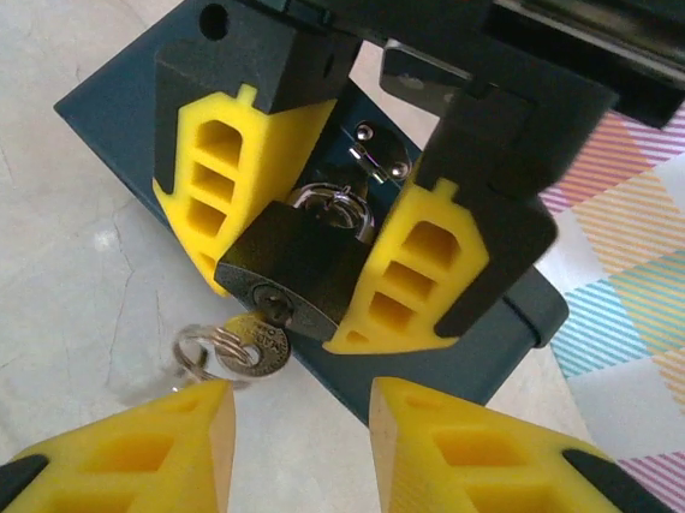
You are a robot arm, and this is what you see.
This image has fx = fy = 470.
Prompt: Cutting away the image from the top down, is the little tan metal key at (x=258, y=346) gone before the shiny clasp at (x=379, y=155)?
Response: no

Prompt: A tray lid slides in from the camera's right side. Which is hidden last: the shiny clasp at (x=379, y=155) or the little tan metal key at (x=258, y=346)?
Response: the little tan metal key

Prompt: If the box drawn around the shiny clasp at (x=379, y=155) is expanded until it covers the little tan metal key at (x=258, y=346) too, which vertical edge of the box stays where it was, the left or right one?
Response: right

